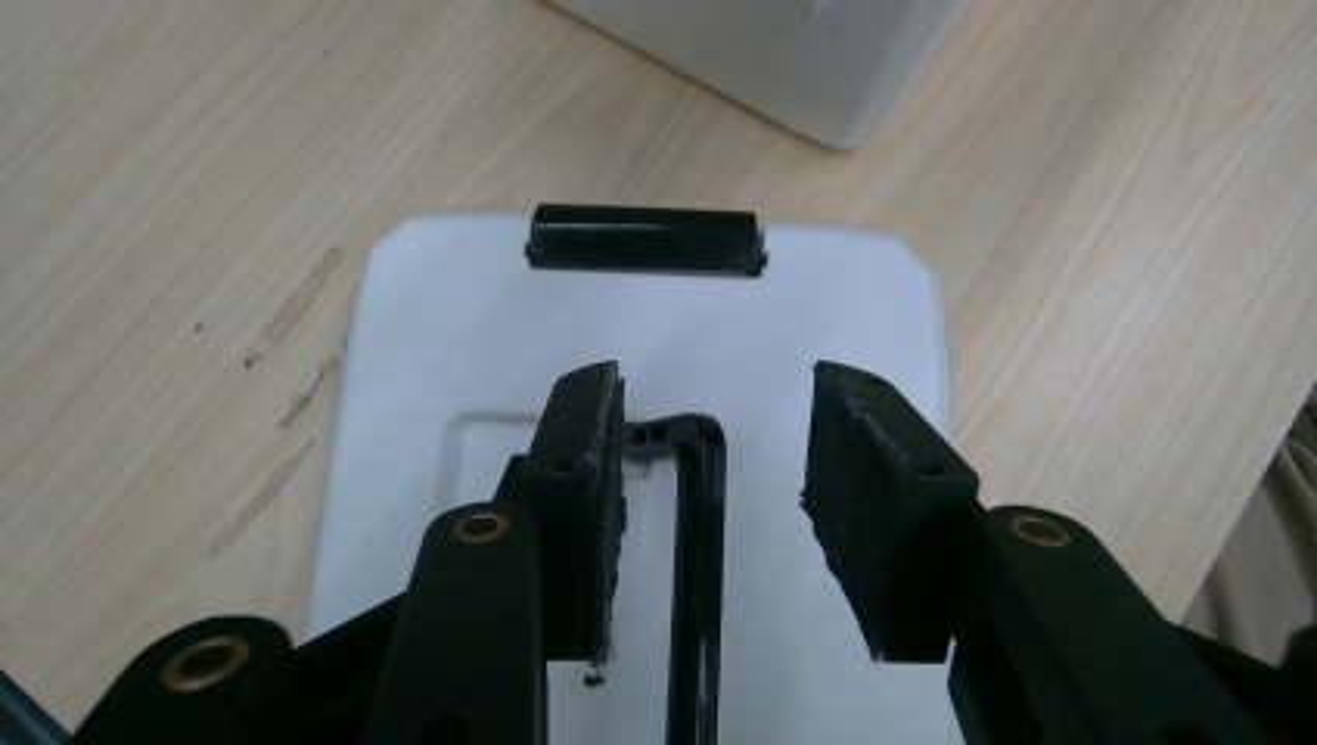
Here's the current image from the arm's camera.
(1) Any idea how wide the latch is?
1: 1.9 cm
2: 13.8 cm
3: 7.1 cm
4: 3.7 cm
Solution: 1
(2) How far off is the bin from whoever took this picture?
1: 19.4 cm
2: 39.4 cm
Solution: 1
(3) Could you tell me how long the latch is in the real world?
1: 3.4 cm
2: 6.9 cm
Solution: 2
